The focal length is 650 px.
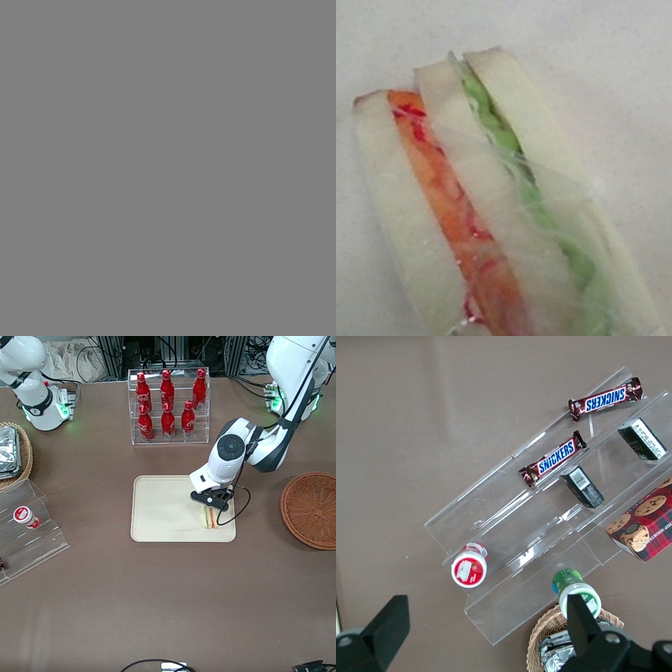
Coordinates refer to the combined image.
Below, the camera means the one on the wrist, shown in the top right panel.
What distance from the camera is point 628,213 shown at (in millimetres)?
196

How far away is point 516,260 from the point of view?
128 millimetres

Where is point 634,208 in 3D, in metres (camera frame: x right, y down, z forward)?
(0.040, 0.012, 0.196)

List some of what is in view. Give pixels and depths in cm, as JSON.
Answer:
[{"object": "sandwich", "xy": [518, 328], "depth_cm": 12.2}]

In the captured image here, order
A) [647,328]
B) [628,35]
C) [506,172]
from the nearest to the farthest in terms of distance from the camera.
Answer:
[647,328] < [506,172] < [628,35]

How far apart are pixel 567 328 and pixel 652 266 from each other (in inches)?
3.33

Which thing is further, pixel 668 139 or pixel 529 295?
pixel 668 139

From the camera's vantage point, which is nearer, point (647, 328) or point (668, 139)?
point (647, 328)

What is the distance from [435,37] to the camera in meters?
0.198

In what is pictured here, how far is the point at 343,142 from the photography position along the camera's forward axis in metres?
0.202

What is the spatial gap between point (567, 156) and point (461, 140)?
24 mm

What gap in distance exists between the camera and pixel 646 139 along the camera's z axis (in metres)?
0.194

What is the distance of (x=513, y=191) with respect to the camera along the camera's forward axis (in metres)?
0.136

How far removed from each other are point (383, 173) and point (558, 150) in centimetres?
3.9

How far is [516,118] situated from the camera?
156 millimetres

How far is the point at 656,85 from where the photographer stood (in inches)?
7.58

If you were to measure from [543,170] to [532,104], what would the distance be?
0.025 m

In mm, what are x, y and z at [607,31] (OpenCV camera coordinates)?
(31, -40, 193)
